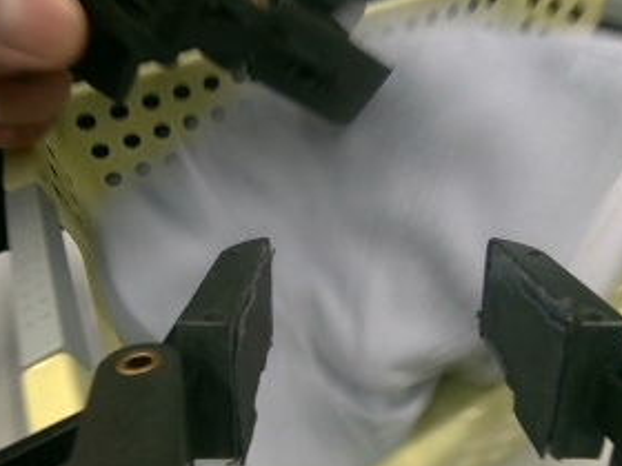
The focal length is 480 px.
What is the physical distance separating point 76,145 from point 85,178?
0.053 feet

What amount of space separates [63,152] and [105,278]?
62 mm

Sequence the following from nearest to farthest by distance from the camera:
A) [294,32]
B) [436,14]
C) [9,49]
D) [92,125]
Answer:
1. [9,49]
2. [294,32]
3. [92,125]
4. [436,14]

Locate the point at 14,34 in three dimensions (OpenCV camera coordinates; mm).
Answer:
(-70, -47, 119)

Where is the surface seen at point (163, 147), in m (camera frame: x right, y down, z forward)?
(-0.072, -0.042, 0.242)

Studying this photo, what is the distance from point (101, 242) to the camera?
22.5 cm

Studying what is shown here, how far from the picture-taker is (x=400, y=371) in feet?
0.52

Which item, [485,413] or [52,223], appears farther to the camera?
[52,223]

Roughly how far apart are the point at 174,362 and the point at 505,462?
14.5 centimetres

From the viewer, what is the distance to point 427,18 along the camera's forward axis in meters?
0.28

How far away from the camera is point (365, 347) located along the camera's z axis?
0.543 feet

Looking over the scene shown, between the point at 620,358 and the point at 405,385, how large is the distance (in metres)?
0.10

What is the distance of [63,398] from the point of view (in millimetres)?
104

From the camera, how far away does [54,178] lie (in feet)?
0.64

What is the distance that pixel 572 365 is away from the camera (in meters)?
0.07

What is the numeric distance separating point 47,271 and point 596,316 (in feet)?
0.44

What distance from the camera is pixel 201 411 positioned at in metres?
0.07

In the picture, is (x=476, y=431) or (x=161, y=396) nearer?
(x=161, y=396)

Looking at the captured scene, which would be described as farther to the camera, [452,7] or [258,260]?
[452,7]

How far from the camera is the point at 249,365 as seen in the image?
0.255 ft

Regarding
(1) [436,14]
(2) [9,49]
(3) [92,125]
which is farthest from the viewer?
(1) [436,14]

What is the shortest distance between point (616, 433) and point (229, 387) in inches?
2.18

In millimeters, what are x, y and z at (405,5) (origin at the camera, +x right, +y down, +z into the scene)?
(53, -127, 268)
